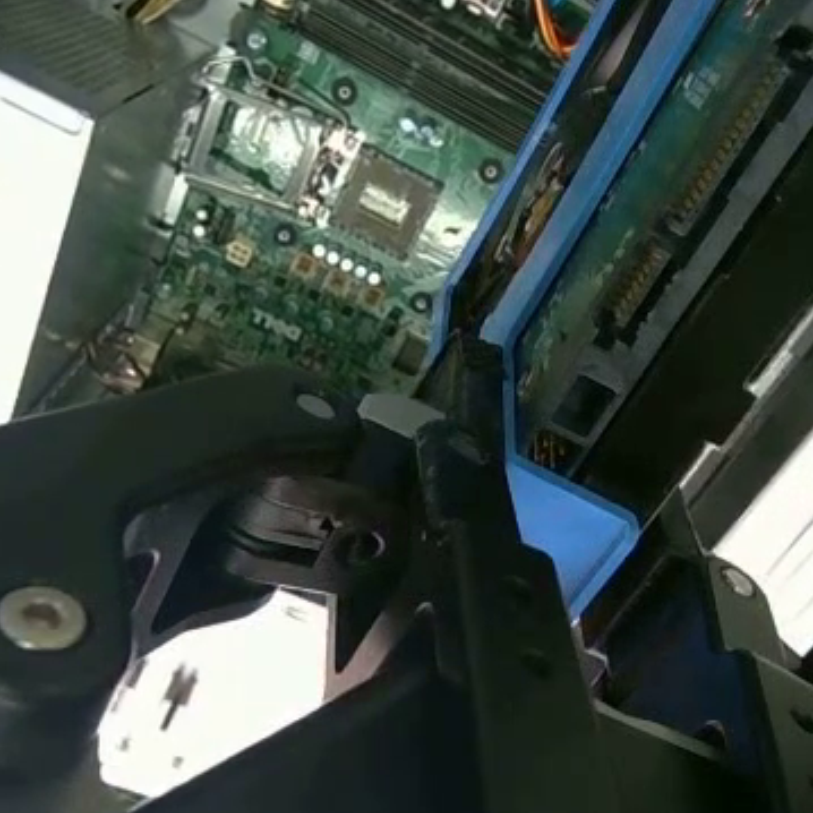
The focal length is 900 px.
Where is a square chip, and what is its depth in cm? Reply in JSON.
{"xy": [386, 207], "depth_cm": 43.3}
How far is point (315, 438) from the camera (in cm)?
10.8
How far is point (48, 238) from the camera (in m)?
0.299
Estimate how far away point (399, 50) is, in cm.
39.2
